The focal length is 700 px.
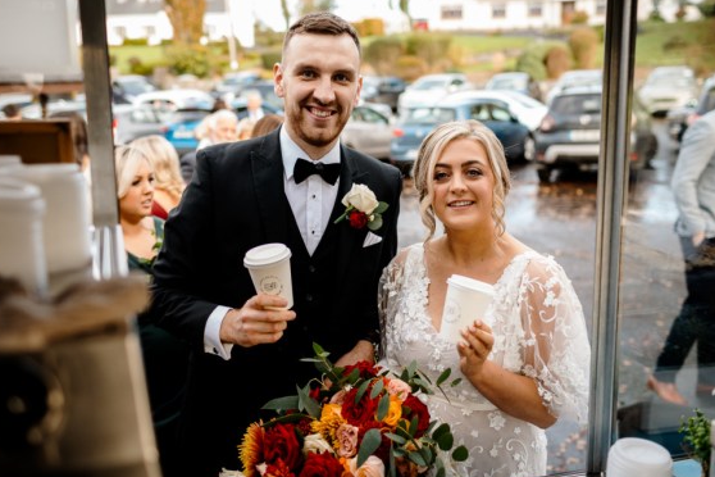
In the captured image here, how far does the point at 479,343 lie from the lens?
1816 mm

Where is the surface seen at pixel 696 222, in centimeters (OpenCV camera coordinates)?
(204, -10, 422)

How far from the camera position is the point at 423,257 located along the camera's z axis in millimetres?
2430

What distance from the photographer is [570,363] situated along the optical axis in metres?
2.12

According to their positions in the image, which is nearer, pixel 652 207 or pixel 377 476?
pixel 377 476

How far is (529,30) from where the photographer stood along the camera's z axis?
20.8m

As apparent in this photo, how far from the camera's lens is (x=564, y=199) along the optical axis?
10.8 metres

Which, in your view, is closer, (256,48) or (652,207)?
(652,207)

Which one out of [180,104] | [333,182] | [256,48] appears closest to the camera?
[333,182]

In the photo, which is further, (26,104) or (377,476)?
(26,104)

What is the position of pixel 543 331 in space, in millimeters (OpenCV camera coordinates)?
(571, 284, 2151)

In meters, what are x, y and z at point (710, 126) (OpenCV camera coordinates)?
(2.09, -0.66, 4.13)

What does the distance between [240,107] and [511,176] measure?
9918 mm

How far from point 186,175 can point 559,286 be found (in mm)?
3949

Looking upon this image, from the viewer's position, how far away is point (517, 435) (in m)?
2.23

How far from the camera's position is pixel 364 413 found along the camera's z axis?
60.5 inches

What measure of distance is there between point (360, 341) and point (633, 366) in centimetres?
311

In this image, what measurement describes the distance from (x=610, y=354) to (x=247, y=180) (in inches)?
46.3

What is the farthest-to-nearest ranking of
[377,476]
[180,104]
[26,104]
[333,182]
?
[180,104] → [26,104] → [333,182] → [377,476]

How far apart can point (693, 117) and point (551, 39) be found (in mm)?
14917

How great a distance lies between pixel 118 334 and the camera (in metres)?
0.59

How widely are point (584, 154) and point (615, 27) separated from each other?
9620mm

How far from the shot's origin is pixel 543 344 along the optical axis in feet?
7.05
